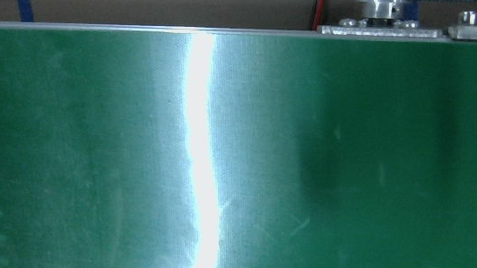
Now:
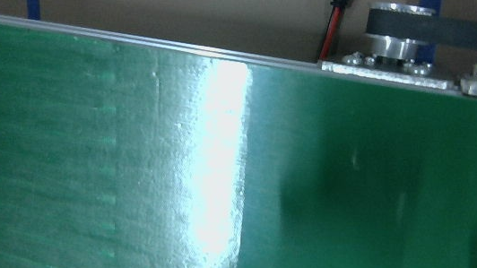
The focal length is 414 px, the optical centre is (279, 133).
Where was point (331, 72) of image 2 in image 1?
[330, 34]
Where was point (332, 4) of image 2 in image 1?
out of view
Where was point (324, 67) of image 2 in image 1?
[323, 31]
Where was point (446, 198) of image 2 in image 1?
[446, 136]
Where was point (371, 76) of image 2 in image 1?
[368, 34]
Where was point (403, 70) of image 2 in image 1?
[394, 26]
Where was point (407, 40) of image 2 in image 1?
[394, 0]
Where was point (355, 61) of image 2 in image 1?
[351, 23]
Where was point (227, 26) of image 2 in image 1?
[220, 10]
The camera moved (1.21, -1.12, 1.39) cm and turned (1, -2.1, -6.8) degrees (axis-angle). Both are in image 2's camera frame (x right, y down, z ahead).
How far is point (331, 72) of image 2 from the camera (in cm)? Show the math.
In image 1: (330, 34)
Lens distortion: small
Without the rotation = (330, 34) rotated by (-1, 2.1, 6.8) degrees = (356, 49)
Shift in x = 356 − 331 = 25 px
Pixels from centre = 356 − 279 = 77 px
Depth = (focal length × move right − pixels from centre × move ahead) ÷ shift = (414 × 1.21 − 77 × 1.39) ÷ 25 = (500.94 − 107.03) ÷ 25 = 393.91 ÷ 25 = 15.8 cm
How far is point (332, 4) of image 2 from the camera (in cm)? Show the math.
In image 1: out of view, so can't triangulate
Estimated depth ≈ 20.9 cm
